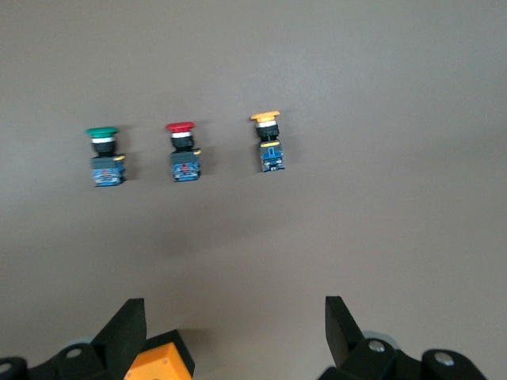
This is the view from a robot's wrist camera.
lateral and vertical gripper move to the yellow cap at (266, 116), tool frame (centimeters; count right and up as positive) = [2.8, 12.9]
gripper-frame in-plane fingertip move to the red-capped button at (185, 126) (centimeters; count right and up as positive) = [-7.8, 11.7]
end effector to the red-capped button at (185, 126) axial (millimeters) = 255
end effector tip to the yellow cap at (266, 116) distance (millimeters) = 289
